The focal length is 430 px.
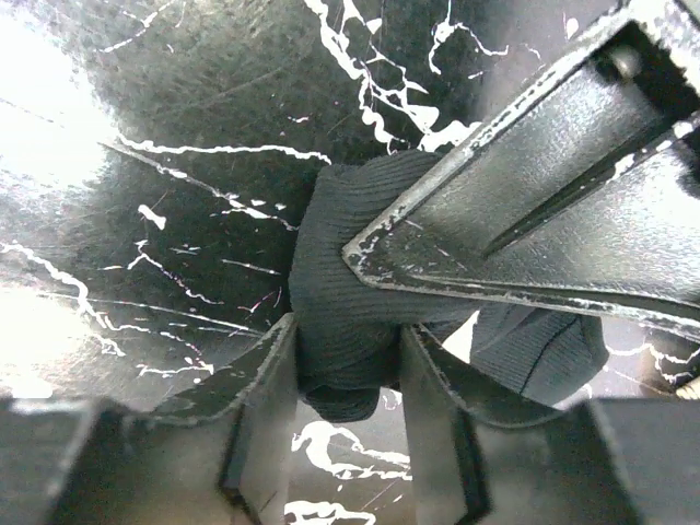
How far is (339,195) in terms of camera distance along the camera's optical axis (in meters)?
0.124

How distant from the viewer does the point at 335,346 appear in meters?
0.128

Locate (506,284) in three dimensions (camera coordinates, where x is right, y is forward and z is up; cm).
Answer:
(3.7, 10.3, -0.4)

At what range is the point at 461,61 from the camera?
5.74 inches

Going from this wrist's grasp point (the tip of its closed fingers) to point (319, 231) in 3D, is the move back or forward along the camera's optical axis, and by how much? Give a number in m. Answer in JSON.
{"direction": "back", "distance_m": 0.025}

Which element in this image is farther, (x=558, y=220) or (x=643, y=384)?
(x=643, y=384)

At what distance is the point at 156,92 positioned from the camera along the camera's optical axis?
4.43 inches

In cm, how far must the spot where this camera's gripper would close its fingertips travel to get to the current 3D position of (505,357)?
7.4

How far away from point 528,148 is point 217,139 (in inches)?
3.29

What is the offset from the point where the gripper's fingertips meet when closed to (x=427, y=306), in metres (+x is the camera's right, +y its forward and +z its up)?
(0.022, -0.028, 0.008)

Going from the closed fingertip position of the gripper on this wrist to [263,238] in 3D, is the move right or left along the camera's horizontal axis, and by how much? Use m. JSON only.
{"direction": "left", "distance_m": 0.028}

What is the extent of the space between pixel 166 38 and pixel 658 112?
11.4 centimetres

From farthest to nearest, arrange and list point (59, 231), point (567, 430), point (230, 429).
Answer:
point (59, 231) > point (230, 429) > point (567, 430)

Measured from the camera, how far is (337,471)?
0.185m

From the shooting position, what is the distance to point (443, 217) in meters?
0.103

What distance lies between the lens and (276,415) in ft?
0.304

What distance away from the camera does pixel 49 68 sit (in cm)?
10.2

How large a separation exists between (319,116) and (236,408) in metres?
0.094

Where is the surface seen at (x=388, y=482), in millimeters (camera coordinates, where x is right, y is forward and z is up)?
(16, 201, -102)

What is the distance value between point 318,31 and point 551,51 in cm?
9.3

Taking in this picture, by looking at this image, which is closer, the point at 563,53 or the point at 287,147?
the point at 563,53

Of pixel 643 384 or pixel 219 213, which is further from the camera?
pixel 643 384

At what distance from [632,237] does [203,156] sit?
4.33 inches

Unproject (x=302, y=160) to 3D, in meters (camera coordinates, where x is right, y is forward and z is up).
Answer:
(-0.016, 0.135, 0.034)

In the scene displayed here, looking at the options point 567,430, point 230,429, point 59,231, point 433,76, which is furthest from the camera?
point 433,76

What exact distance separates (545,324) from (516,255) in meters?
0.090

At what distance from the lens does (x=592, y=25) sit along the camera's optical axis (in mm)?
74
